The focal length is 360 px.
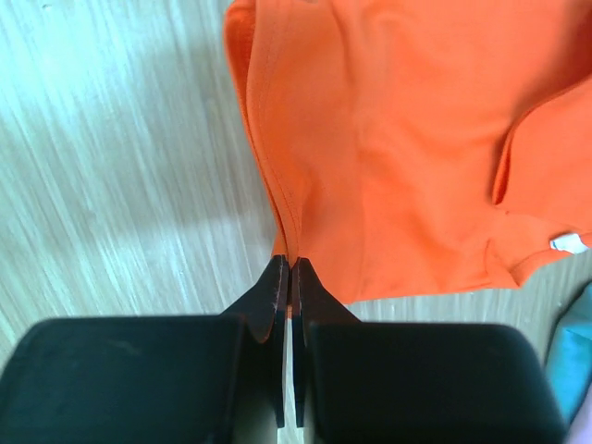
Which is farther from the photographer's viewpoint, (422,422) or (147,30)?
(147,30)

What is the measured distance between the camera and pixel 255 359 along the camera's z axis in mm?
46

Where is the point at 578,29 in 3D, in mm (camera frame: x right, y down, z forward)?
(174, -119, 223)

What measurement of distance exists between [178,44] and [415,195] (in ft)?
0.521

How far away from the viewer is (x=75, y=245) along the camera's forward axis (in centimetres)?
19.2

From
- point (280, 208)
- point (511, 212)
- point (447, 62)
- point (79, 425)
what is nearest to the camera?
point (79, 425)

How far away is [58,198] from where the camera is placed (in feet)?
0.594

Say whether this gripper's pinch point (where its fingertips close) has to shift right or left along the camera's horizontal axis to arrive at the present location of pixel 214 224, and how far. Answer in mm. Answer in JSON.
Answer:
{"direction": "left", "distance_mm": 46}

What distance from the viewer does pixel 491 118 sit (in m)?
0.229

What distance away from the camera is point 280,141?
191 millimetres

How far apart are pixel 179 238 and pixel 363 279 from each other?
0.403 ft

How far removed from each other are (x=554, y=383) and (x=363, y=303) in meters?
0.248

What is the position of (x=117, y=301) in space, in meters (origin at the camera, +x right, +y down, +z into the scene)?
(-0.105, 0.046, 0.210)

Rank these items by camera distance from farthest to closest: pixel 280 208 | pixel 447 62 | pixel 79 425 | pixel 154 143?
pixel 447 62 > pixel 154 143 > pixel 280 208 > pixel 79 425

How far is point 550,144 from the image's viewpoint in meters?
0.245

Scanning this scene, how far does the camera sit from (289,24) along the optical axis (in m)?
0.173

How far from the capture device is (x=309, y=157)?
20.0 cm

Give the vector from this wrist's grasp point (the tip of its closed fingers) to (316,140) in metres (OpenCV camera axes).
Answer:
(0.013, -0.063, 0.050)

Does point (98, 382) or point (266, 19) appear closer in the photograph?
point (98, 382)

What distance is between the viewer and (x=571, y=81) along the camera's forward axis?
0.233 meters

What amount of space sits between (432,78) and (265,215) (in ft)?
0.414

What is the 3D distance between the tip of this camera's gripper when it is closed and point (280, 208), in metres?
0.029

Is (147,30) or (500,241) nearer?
(147,30)

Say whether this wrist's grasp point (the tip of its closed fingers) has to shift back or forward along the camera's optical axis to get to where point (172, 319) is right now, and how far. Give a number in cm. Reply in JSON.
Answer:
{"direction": "back", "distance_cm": 11.4}

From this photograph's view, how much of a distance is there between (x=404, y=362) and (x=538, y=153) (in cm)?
27.0

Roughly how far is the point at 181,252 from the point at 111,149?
6.8 cm

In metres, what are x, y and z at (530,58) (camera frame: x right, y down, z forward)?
(0.147, -0.102, 0.225)
